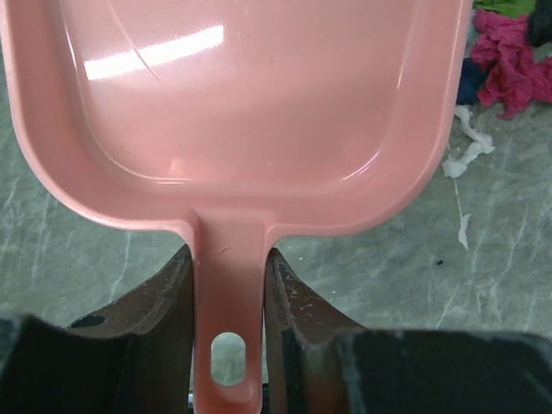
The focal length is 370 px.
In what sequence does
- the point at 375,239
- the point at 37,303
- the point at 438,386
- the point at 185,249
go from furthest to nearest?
1. the point at 37,303
2. the point at 375,239
3. the point at 185,249
4. the point at 438,386

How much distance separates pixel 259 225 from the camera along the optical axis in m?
0.13

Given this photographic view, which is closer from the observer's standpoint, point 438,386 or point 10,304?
point 438,386

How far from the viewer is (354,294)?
357mm

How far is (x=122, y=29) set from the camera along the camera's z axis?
0.427 feet

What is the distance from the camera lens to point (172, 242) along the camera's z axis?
1.229 ft

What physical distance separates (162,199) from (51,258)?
330mm

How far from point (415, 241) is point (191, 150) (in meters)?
0.27

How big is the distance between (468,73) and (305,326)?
325mm

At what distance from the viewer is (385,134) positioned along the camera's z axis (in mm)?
143

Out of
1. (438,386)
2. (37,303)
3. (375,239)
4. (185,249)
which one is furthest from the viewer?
(37,303)

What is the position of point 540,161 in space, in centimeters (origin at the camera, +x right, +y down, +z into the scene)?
(23.1, -4.0, 34.0)

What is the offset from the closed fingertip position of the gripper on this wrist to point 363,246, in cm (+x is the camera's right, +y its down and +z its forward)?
(9.8, 1.9, 20.8)

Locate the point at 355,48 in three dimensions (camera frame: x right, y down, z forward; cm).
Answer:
(2.8, -5.7, 13.6)

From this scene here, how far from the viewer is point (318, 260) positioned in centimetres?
36.0

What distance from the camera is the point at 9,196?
0.39 meters

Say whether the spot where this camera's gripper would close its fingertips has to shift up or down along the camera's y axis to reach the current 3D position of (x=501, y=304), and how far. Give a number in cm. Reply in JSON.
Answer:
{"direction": "down", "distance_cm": 6.8}

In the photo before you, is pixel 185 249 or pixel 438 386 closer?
pixel 438 386

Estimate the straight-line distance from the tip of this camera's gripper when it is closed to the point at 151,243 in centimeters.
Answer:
25.6

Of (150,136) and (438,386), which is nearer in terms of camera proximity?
(438,386)

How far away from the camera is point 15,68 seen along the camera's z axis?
4.32 inches

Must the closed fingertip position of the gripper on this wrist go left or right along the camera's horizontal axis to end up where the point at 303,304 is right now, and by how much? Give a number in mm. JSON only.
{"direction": "right", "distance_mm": 23}

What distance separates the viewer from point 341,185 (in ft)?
0.48

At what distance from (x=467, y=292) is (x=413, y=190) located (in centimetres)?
27.1

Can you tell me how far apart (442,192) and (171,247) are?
26.6 cm

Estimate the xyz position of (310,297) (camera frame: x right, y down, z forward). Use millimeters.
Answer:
(8, 23, 95)

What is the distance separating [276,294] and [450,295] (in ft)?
0.99
